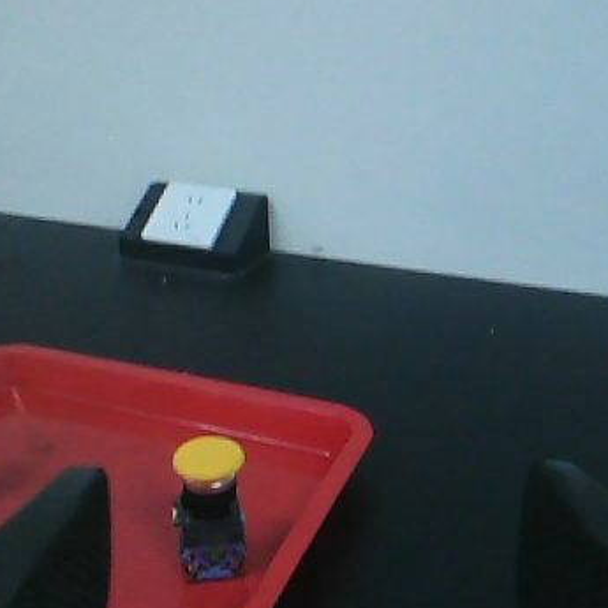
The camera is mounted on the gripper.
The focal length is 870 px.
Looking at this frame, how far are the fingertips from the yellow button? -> 36.1 cm
